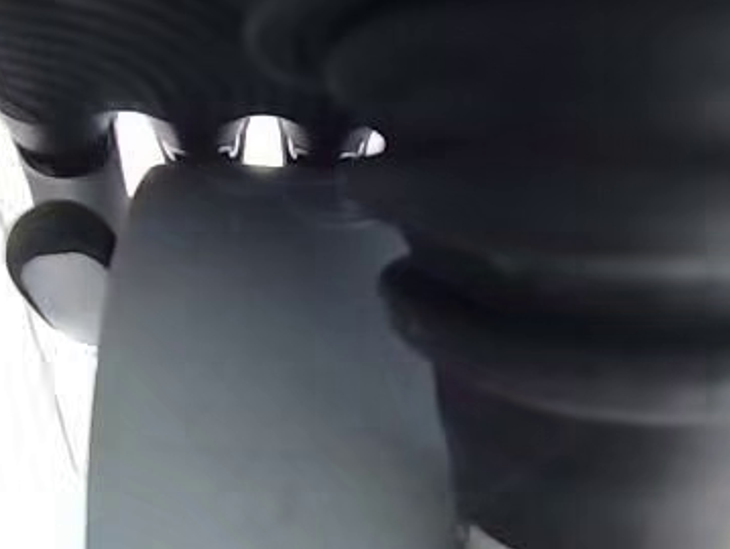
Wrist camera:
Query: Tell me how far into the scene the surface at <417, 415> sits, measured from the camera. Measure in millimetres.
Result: 82 mm
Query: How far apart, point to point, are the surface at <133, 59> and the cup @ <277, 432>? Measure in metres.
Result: 0.049 m
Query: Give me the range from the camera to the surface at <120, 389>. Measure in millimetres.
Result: 80 mm
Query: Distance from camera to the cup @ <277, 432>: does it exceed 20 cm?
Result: no
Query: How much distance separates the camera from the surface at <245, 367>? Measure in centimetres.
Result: 8.2 cm
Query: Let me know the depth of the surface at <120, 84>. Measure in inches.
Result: 3.2 in
